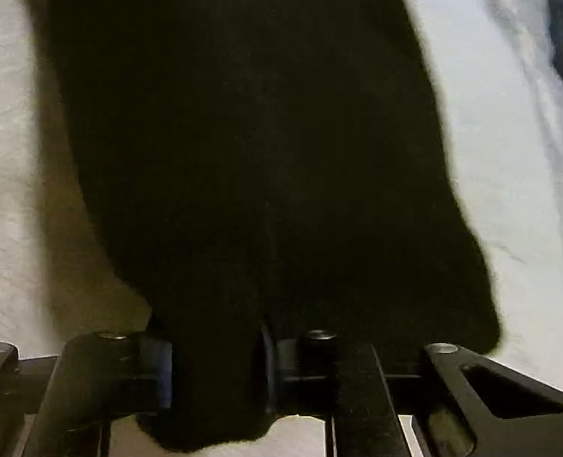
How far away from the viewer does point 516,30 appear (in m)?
0.54

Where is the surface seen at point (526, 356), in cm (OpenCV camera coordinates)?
(16.4, 8.7, 34.3)

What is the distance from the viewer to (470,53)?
1.458ft

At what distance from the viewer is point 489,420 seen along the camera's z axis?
71mm

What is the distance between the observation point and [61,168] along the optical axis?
19.6 centimetres

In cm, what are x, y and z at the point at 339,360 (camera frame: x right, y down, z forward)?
(1.0, 2.2, 9.4)

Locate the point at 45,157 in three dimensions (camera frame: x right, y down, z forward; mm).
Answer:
(-86, -25, 192)

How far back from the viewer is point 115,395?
0.261 ft

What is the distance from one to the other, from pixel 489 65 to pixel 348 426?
0.46 metres

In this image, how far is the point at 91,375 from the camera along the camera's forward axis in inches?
3.20

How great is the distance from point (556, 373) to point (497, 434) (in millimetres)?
351

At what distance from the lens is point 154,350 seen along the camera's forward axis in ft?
0.32

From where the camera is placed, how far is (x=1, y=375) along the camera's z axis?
78 millimetres

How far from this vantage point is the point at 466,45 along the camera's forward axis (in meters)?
0.45

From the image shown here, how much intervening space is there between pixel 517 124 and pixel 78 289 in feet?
1.30
